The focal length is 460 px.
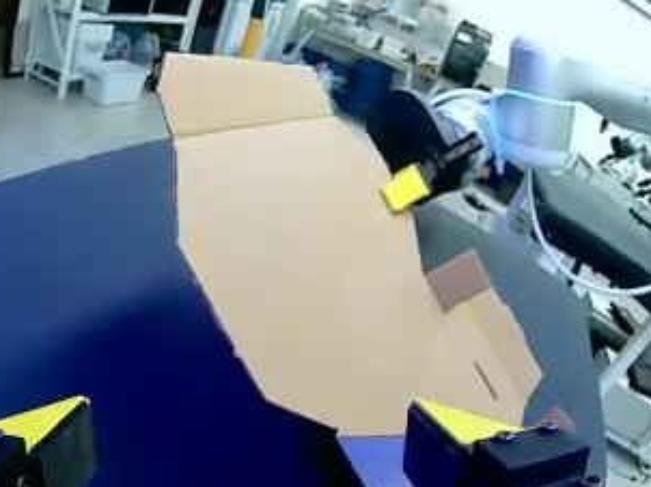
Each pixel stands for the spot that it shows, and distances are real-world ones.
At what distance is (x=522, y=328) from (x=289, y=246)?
0.424 metres

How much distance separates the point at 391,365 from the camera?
25.2cm

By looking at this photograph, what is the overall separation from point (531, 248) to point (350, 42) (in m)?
3.496

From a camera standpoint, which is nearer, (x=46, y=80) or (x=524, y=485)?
(x=524, y=485)

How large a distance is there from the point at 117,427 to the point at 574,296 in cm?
73.5

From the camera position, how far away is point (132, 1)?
2665mm

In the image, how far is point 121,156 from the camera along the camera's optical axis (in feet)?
1.720

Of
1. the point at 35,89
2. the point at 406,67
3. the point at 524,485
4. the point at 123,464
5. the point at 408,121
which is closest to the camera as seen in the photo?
the point at 524,485

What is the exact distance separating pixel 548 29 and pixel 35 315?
16.425ft

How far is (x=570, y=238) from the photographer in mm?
1240

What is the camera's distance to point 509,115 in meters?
0.519

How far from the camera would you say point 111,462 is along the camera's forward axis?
8.50 inches

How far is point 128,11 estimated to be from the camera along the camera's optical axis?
268.2cm

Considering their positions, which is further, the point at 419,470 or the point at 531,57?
the point at 531,57

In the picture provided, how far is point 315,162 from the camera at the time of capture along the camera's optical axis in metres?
0.287

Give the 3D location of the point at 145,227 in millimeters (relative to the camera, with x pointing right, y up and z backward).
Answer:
(-175, 16, -420)

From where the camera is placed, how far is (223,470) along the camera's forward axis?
9.57 inches

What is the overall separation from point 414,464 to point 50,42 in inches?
129.68

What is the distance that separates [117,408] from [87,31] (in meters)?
2.985

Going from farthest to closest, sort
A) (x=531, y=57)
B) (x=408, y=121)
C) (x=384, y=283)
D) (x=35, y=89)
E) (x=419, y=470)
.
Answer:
(x=35, y=89), (x=531, y=57), (x=408, y=121), (x=384, y=283), (x=419, y=470)

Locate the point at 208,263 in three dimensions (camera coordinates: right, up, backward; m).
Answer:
(-0.048, -0.008, -0.181)

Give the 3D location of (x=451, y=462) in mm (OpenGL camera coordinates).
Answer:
(27, -44, -83)

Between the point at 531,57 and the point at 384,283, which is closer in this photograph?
the point at 384,283
